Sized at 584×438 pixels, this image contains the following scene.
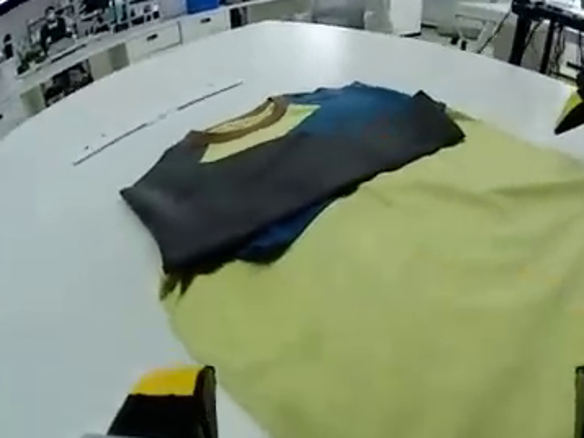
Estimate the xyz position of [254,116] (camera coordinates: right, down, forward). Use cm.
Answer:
(-5.0, -12.3, 41.2)

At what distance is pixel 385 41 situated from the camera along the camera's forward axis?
26.22 inches

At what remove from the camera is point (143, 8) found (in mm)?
4276

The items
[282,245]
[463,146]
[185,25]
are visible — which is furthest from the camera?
[185,25]

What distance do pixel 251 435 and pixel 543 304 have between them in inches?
7.25

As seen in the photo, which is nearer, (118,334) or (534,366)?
(534,366)

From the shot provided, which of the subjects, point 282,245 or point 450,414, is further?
point 282,245

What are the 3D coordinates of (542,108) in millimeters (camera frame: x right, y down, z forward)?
(339, -163, 373)

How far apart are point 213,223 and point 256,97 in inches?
10.86

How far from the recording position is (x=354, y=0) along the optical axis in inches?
93.76

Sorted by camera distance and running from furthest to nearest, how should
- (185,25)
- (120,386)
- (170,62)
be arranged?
1. (185,25)
2. (170,62)
3. (120,386)

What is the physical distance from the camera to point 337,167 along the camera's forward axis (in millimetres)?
292

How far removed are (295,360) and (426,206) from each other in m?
0.154

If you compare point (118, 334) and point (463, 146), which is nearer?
point (118, 334)

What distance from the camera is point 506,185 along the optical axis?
255mm

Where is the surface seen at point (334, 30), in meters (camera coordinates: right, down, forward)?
(0.081, -0.483, 0.793)

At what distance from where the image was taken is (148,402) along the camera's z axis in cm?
8.5

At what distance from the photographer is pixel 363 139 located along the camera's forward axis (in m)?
0.322

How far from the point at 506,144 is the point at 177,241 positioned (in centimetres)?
32.5

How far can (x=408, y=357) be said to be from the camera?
16.2cm

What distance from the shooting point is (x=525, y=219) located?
22.2cm

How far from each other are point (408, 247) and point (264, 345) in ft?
0.374

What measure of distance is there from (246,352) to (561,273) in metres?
0.207
